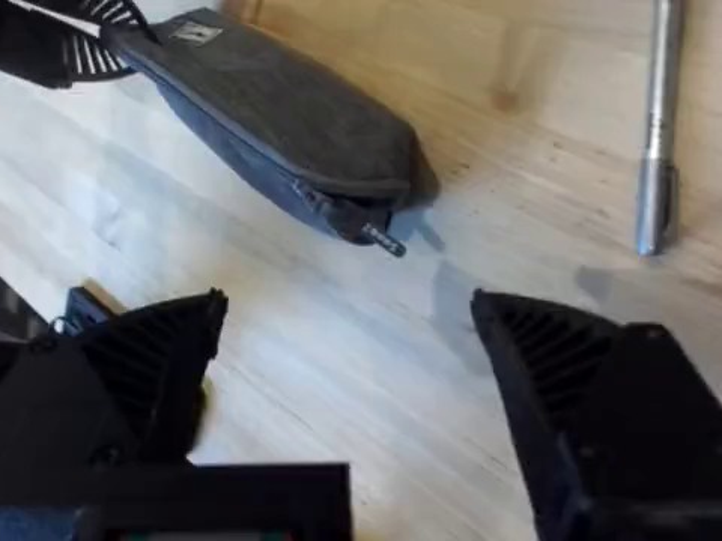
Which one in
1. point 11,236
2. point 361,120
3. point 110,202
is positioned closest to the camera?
point 361,120

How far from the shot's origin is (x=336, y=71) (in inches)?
14.34

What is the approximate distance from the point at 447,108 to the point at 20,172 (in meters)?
0.50

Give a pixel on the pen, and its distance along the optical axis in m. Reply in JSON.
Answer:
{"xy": [658, 136], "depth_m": 0.264}

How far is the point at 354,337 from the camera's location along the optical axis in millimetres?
377

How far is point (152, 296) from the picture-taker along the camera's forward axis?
0.49 m

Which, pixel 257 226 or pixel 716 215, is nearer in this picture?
pixel 716 215

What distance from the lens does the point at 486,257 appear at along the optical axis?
0.32 meters

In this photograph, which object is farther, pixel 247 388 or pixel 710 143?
pixel 247 388

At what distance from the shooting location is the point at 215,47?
338 mm

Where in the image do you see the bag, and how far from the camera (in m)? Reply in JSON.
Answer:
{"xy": [285, 111], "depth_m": 0.302}

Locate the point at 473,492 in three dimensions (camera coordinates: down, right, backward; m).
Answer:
(0.135, 0.068, -0.340)

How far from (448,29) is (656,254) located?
16.9 centimetres

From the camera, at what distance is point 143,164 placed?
1.572 ft

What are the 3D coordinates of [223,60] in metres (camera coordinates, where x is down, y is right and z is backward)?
(-0.126, -0.083, -0.326)

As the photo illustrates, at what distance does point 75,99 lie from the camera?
524 mm

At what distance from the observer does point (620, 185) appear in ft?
0.92

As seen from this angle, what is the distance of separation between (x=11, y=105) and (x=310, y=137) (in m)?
0.47

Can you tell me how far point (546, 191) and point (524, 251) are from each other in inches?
1.38
